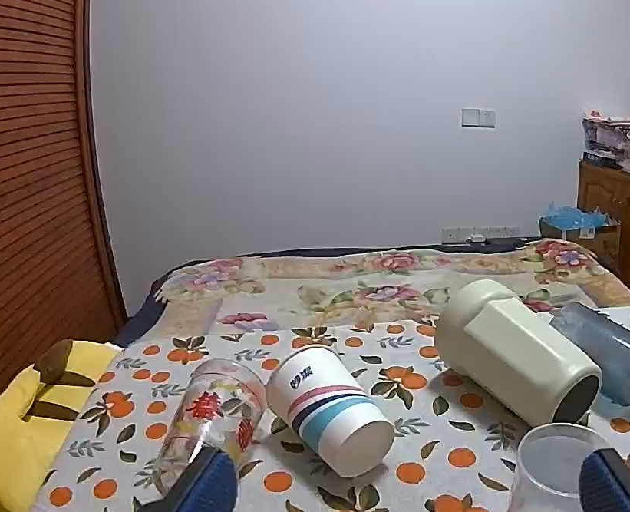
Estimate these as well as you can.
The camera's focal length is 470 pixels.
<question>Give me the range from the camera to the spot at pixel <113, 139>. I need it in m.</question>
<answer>2.15 metres</answer>
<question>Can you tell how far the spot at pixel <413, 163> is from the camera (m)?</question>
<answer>2.21 metres</answer>
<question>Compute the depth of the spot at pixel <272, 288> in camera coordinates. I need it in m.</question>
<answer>1.32 metres</answer>
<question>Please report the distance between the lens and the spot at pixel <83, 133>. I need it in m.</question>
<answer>1.17 metres</answer>
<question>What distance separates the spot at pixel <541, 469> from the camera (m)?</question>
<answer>0.22 metres</answer>
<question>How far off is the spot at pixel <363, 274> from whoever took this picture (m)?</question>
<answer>1.40 metres</answer>
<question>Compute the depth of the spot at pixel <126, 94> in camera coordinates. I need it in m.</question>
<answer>2.08 metres</answer>
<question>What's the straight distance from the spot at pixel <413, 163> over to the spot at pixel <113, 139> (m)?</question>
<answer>1.48 metres</answer>
